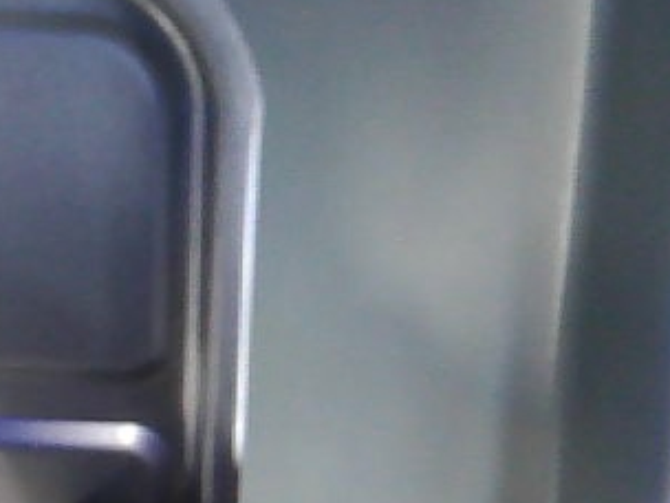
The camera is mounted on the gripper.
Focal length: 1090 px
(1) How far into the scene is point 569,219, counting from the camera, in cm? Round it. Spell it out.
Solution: sixteen centimetres
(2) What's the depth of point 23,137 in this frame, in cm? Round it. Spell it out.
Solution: eleven centimetres
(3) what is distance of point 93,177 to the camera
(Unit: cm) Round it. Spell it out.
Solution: eleven centimetres
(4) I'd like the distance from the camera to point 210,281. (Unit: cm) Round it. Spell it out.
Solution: ten centimetres
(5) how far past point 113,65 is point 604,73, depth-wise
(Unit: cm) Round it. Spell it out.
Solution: four centimetres
